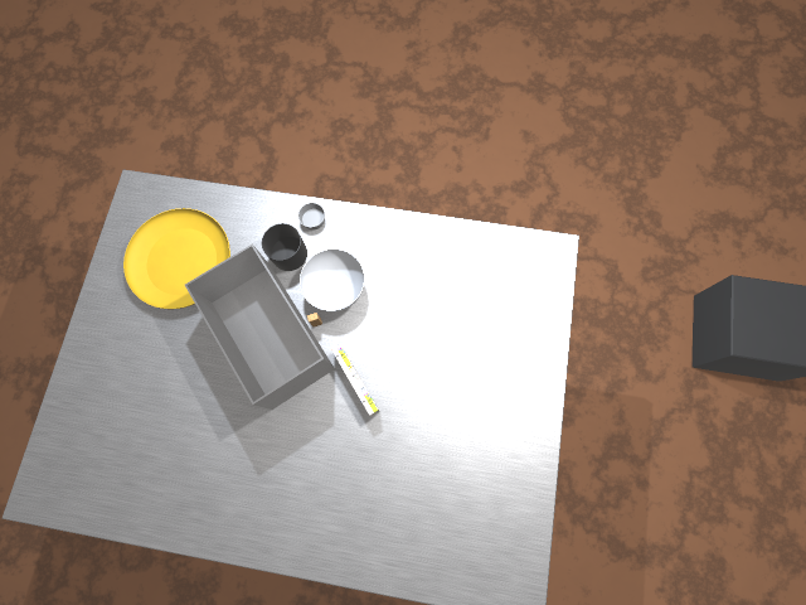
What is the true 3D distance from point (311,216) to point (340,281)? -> 0.18 metres.
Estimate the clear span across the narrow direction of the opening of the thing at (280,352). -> 0.15 metres.
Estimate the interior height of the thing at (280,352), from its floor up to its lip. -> 0.13 metres.
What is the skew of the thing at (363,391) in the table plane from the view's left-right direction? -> 59°.
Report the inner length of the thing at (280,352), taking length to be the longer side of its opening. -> 0.28 metres.
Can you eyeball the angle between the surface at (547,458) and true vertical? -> 90°.
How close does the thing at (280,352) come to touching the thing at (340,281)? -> 0.03 metres.
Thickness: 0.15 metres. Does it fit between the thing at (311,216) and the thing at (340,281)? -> No.
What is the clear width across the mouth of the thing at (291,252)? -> 0.08 metres.
